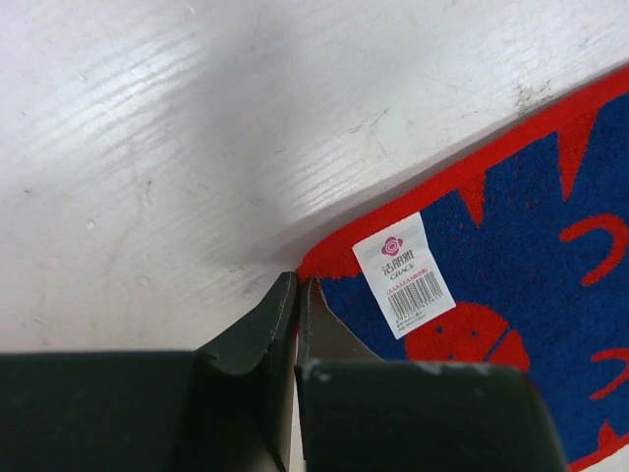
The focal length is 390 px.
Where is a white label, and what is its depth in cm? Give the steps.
Position in the image: (407, 284)
Edges: (373, 292), (435, 261)
Apparent size = sqrt((435 - 373)^2 + (292 - 261)^2) = 69 px
Real size: about 3.0 cm
Depth = focal length * real size / apparent size = 390 * 3.0 / 69 = 17.0 cm
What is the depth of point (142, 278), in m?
0.153
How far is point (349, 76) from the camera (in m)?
0.133
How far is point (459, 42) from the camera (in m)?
0.134
